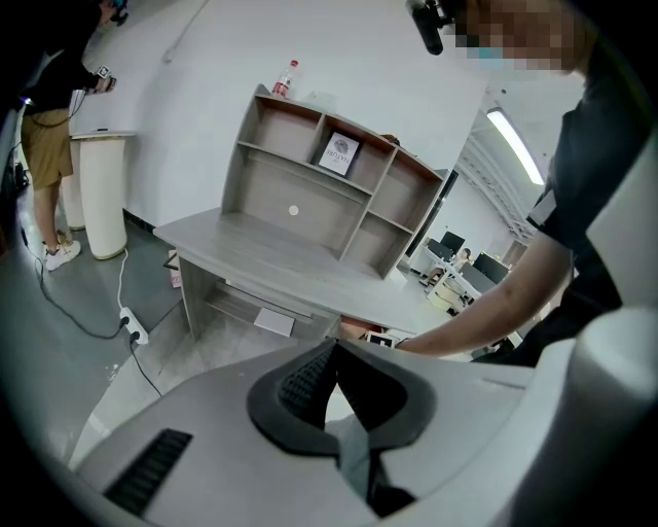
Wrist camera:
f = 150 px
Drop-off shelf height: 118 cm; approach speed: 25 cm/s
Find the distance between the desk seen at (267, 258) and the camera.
20.5 inches
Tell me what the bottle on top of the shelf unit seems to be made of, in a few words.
Clear plastic
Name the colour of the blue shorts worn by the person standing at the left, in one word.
Tan
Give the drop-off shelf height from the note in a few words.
118 cm
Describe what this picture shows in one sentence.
A wide-angle view from a robot or gripper camera shows a grey desk with a shelf unit in an office-like room, with one person reaching in at the right and another standing at the left.
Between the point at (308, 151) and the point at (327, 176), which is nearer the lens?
the point at (308, 151)
